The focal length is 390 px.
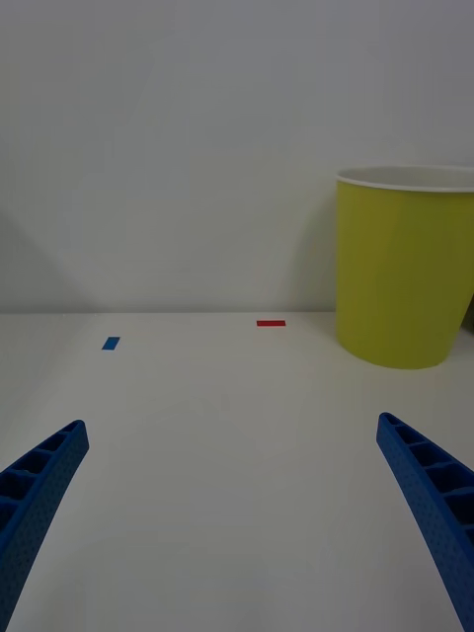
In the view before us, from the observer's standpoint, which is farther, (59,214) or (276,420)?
(59,214)

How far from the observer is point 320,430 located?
16.16 inches

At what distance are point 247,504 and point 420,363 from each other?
1.005 ft

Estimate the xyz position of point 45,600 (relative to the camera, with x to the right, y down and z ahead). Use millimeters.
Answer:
(-127, 190, 258)

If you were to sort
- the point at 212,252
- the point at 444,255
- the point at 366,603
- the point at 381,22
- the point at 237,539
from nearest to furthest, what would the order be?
1. the point at 366,603
2. the point at 237,539
3. the point at 444,255
4. the point at 381,22
5. the point at 212,252

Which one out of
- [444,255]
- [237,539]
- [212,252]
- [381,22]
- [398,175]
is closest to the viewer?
[237,539]

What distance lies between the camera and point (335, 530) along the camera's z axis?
0.30m

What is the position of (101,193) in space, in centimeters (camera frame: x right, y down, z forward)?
(-20.5, -19.1, 59.1)

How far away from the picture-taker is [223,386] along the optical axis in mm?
484

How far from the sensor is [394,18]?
1.570 ft

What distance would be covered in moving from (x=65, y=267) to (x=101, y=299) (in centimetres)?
7.8

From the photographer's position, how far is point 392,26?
1.582ft

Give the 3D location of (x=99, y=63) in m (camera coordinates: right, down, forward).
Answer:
(-0.182, -0.339, 0.512)

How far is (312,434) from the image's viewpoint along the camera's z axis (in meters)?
0.40

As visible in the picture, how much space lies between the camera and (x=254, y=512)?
320mm

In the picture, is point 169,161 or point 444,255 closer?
point 444,255

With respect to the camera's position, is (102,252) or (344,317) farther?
(102,252)

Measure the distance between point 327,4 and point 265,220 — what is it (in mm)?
277

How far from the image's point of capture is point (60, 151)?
565 mm

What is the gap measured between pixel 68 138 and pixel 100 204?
99 millimetres

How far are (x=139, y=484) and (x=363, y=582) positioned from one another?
196 mm

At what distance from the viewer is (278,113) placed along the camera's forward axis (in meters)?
0.53

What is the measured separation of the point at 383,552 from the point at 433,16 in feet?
1.96
